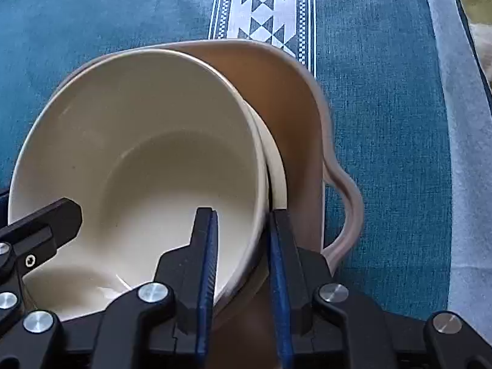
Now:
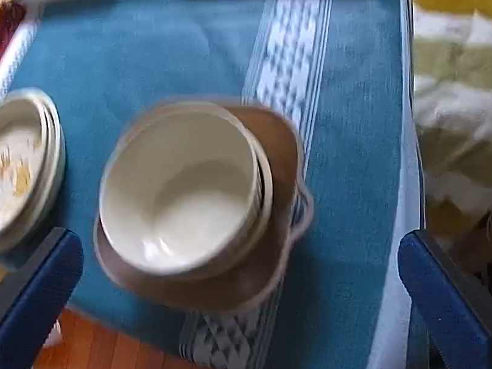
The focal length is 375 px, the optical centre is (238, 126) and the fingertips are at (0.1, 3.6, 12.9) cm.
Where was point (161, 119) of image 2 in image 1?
[89, 73]
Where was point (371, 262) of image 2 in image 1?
[428, 263]
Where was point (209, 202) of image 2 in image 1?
[180, 205]
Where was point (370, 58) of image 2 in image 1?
out of view
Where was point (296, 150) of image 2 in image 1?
[311, 96]
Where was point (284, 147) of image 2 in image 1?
[285, 97]
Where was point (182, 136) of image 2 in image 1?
[125, 98]
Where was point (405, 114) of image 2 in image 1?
[445, 41]
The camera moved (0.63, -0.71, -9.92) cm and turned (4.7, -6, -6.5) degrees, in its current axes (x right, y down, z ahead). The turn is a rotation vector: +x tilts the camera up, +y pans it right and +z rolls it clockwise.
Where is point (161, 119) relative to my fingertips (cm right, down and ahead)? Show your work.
Match in image 1: (89, 73)
Lens distortion: too large to triangulate
Depth by eye ≈ 25.4 cm
Right of the camera = (x − centre x) × depth / focal length = (161 − 238) × 25.4 / 375 = -5.2 cm
Down from the camera = (y − centre y) × depth / focal length = (119 − 126) × 25.4 / 375 = -0.5 cm
From the fingertips = (right, down, depth) − fingertips = (-5.2, -0.5, 25.4) − (0.1, 3.6, 12.9) = (-5.3, -4.1, 12.5) cm
Between the fingers? no
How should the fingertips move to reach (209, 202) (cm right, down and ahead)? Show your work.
Match in image 1: (180, 205)
Lens distortion: small
With the camera's turn undone = (180, 205) rotated by (-4.7, 6, 6.5) degrees = (209, 232)
Shift in y = 232 − 202 = 30 px
Pixels from centre = 232 − 126 = 106 px
Depth = (focal length × move down − pixels from centre × move ahead) / shift = (375 × (-0.71) − 106 × (-9.92)) / 30 = (-266.25 − (-1051.52)) / 30 = 785.27 / 30 = 26.2 cm
Right of the camera = (x − centre x) × depth / focal length = (209 − 238) × 26.2 / 375 = -2.0 cm
Down from the camera = (y − centre y) × depth / focal length = (202 − 126) × 26.2 / 375 = 5.3 cm
From the fingertips = (right, down, depth) − fingertips = (-2.0, 5.3, 26.2) − (0.1, 3.6, 12.9) = (-2.1, 1.7, 13.3) cm
Between the fingers? no
